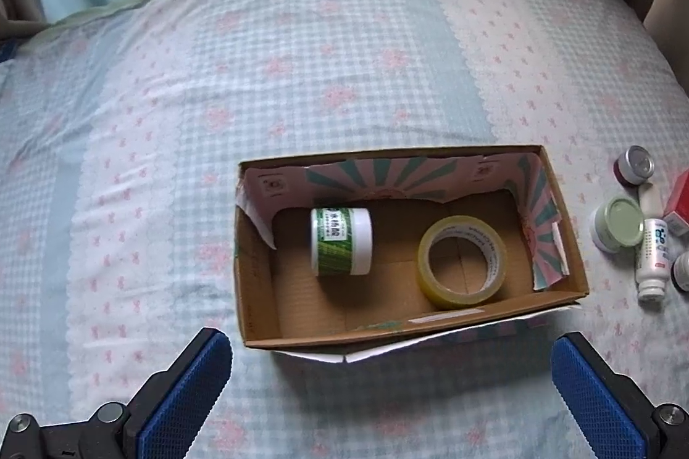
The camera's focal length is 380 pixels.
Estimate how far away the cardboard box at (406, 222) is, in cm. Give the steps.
Real size: about 18.0 cm
Opposite edges: (402, 149), (415, 343)
Size in pixels = sqrt((415 - 402)^2 + (343 - 149)^2) = 194 px
Depth = focal length * real size / size in pixels = 380 * 18.0 / 194 = 35.3 cm
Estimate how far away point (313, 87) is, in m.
0.49
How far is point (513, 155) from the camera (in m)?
0.38
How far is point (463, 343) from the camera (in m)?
0.39
